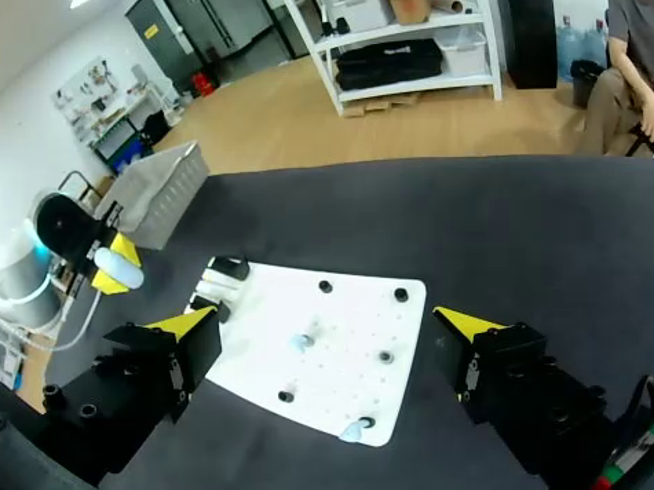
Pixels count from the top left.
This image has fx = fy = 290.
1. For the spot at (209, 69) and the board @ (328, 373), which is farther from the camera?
the spot at (209, 69)
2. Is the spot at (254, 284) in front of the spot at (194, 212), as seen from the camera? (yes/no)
yes
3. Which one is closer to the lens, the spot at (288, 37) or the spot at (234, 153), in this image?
the spot at (234, 153)
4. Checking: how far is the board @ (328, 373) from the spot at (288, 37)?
3.90m
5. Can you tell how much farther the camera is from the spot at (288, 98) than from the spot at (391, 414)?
2.37m
